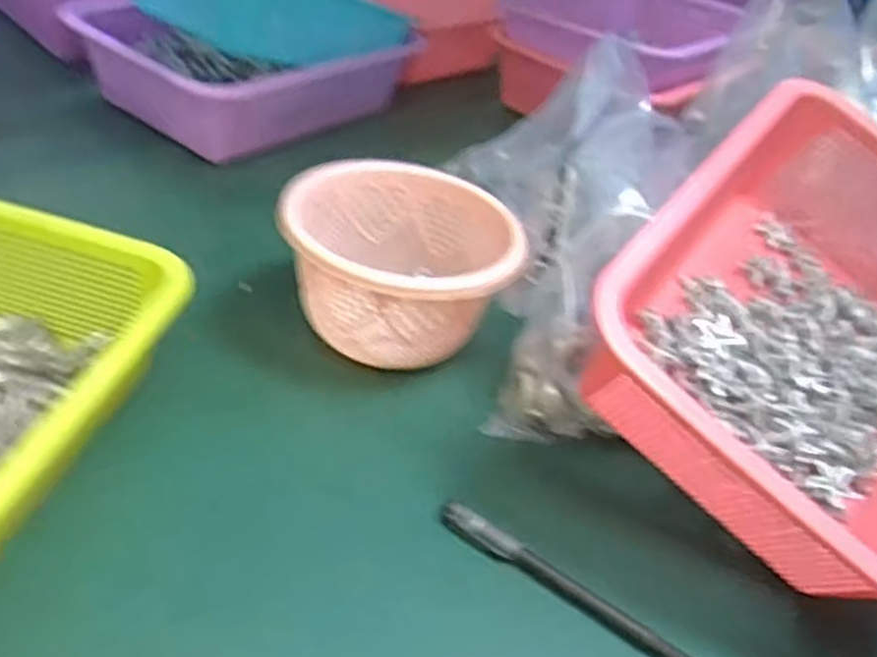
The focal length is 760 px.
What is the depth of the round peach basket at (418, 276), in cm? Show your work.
Edges: (279, 234), (525, 234)
Actual size ≈ 15.9 cm
Apparent size = 525 - 279 = 246 px
Depth = focal length · actual size / apparent size = 760 · 15.9 / 246 = 49.1 cm
